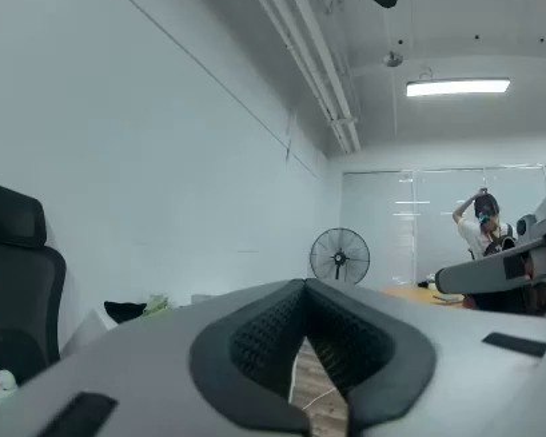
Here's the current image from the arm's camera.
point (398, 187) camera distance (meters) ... 2.491
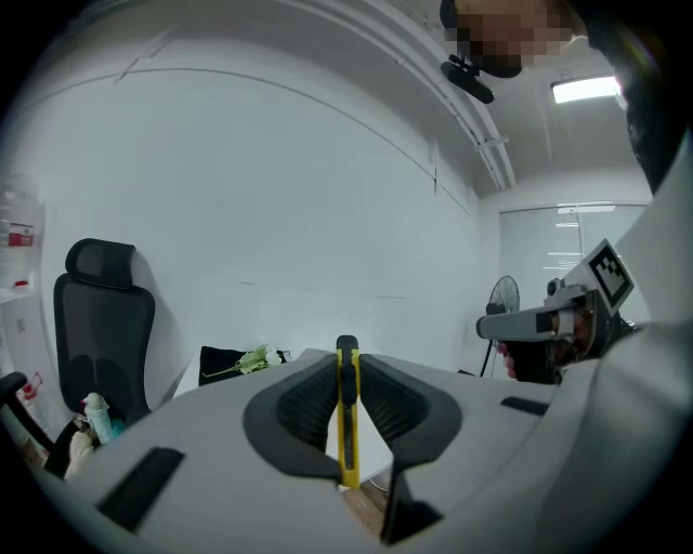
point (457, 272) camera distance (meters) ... 1.469
